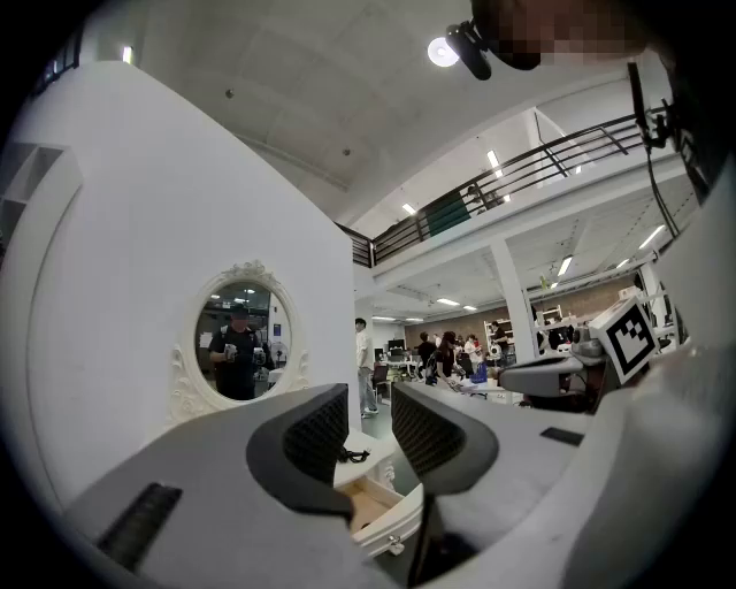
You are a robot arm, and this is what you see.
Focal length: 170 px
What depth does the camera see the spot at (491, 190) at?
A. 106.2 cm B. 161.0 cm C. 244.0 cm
C.
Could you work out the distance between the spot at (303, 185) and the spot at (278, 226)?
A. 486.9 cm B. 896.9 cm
A.
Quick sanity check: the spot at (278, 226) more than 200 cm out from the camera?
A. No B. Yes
A.
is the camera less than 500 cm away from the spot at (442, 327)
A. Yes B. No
B.
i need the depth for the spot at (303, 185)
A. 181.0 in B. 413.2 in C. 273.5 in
A.
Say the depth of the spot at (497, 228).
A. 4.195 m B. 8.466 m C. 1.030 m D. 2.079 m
D.
